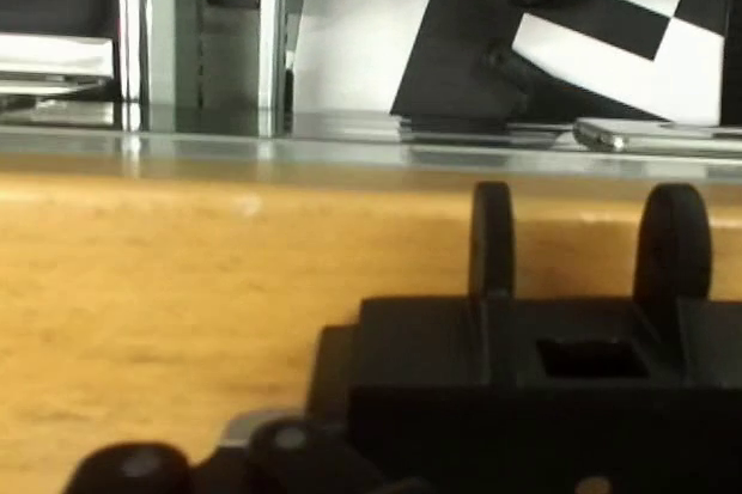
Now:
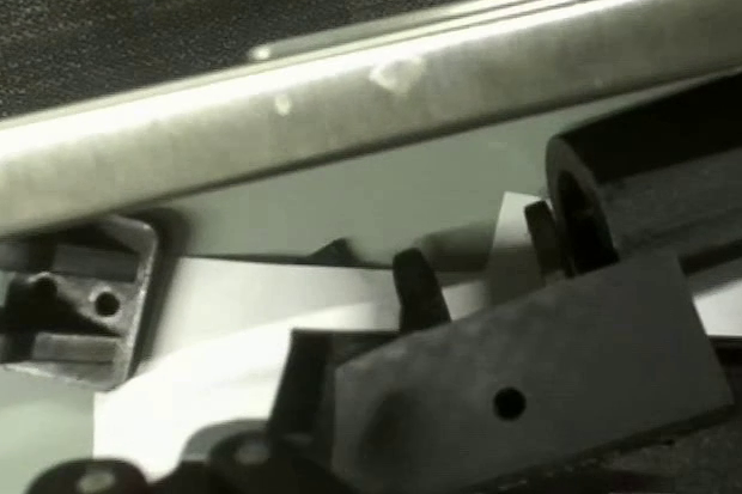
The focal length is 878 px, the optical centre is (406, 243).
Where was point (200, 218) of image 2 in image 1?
out of view
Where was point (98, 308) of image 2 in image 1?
out of view
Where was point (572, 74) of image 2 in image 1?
out of view
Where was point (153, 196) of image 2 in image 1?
out of view
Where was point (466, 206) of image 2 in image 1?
out of view
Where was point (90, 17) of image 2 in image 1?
out of view
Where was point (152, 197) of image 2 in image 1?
out of view
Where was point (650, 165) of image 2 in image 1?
out of view
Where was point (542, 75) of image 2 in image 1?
out of view
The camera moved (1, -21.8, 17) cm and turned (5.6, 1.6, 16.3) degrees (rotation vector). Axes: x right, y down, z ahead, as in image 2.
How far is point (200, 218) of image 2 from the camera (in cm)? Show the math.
Match in image 1: out of view, so can't triangulate
Estimated depth ≈ 20.7 cm
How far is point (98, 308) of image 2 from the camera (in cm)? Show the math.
Match in image 1: out of view, so can't triangulate
Estimated depth ≈ 19.5 cm
